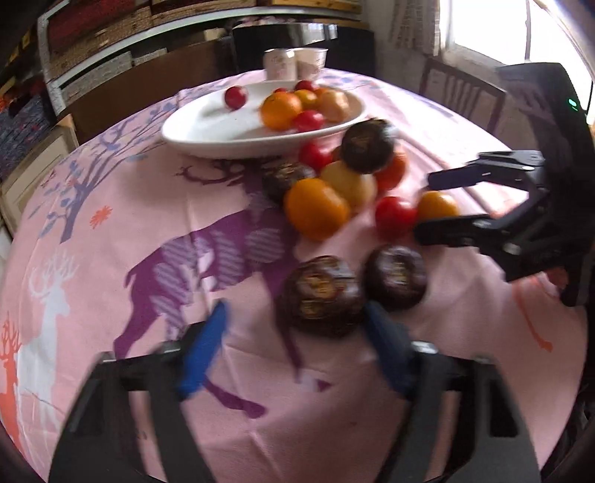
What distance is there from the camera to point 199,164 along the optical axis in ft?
0.702

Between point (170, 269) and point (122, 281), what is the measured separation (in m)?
0.045

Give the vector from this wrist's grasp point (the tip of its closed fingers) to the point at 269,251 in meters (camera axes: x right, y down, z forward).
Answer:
(-0.016, -0.030, 0.019)

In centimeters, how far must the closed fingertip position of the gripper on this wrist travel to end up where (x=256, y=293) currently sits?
2.3

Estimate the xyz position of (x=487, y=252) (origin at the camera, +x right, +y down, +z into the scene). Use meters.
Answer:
(0.108, 0.004, 0.094)

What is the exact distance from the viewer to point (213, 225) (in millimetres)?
164

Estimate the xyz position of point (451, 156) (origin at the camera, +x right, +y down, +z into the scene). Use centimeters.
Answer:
(20.1, -11.3, 22.5)

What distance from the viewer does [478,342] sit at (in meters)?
0.095

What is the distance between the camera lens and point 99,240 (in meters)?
0.159

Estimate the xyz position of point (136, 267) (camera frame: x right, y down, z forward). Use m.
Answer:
(-0.119, 0.017, 0.142)

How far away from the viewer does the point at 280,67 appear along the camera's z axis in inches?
13.89

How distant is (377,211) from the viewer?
0.478 feet

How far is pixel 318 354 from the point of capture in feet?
0.355

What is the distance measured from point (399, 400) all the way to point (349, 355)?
39mm

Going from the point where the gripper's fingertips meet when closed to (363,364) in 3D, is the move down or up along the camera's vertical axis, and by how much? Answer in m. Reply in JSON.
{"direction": "down", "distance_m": 0.027}

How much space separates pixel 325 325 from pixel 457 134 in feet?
1.227

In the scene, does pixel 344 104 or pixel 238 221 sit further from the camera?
pixel 344 104

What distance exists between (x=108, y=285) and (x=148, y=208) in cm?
8.2

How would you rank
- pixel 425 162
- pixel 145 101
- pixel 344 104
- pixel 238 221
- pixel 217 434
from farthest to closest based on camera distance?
1. pixel 145 101
2. pixel 344 104
3. pixel 425 162
4. pixel 238 221
5. pixel 217 434

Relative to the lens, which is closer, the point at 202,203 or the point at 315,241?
the point at 315,241

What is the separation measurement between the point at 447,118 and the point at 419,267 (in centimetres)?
37.0

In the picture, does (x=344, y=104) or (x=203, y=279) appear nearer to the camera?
(x=203, y=279)

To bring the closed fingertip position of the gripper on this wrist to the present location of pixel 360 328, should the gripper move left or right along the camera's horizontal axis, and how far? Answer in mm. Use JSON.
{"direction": "right", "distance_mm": 36}

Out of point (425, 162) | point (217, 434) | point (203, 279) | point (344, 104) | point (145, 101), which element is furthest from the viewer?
point (145, 101)

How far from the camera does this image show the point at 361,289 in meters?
0.113

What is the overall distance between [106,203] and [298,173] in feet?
0.711

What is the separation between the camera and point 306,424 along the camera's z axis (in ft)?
0.274
